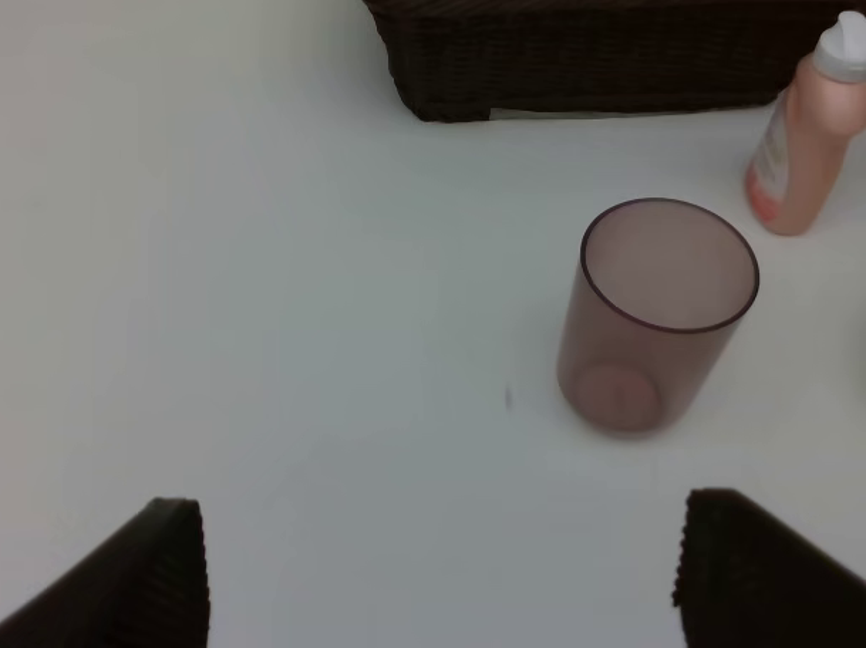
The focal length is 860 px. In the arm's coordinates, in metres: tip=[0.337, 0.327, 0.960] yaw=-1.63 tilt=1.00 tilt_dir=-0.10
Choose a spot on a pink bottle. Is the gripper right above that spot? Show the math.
Pink bottle: at (806, 152)
Spot straight below the gripper: below the picture
Error right in the picture ~ 0.203 m
Error up in the picture ~ 0.264 m
Picture right, in the arm's axes = (cos(yaw), sin(yaw)) = (cos(-1.63), sin(-1.63)) = (-0.059, -0.998)
Picture up, in the arm's axes = (-sin(yaw), cos(yaw)) = (0.998, -0.059)
Move = error right * picture right + error up * picture up = 0.203 * (-0.059, -0.998) + 0.264 * (0.998, -0.059) = (0.251, -0.218) m
Goal = tip + move = (0.337, 0.327) + (0.251, -0.218) = (0.588, 0.109) m
Distance to move = sqrt(0.251**2 + (-0.218)**2) = 0.332 m
Lined up (within 0.02 m)? 0.332 >= 0.02, so no
